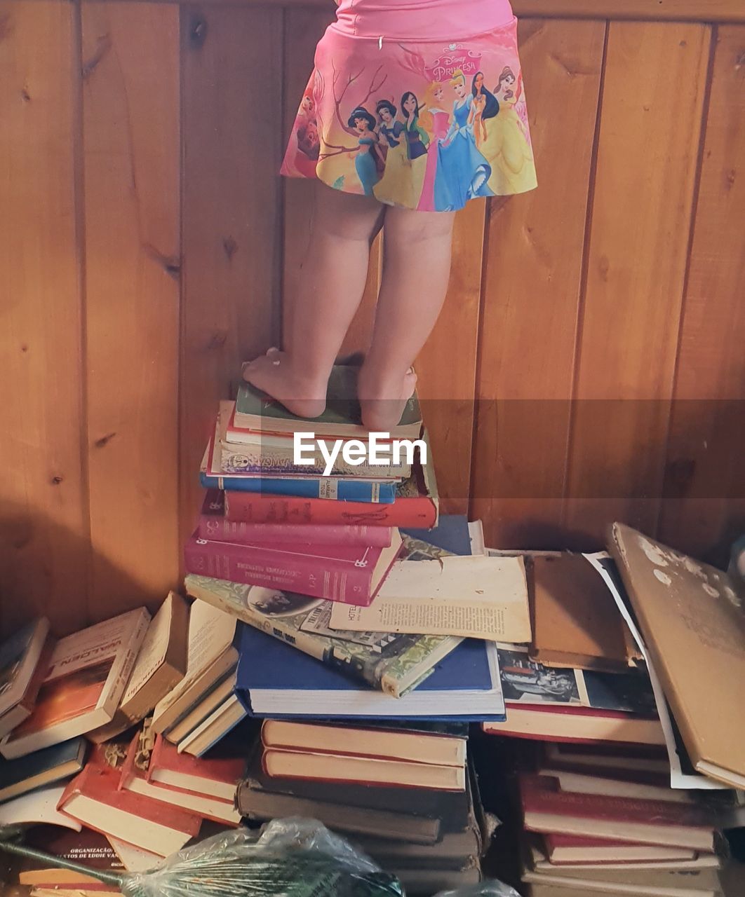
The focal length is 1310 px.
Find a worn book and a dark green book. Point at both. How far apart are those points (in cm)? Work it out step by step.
Worn book: pixel (320, 639), depth ≈ 138.8 cm
Dark green book: pixel (331, 416), depth ≈ 147.1 cm
Offset across the image ≈ 23.9 cm
Depth offset = 147.1 − 138.8 = 8.3 cm
Straight-line distance = √(offset across the image² + depth offset²) = √(23.9² + 8.3²) = 25.3 cm
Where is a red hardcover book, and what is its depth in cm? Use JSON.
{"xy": [297, 567], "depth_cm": 142.7}
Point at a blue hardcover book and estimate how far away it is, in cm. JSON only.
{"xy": [352, 699], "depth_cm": 136.2}
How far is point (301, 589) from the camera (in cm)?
143.7
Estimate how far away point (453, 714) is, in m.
1.356
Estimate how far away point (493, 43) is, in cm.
129.9
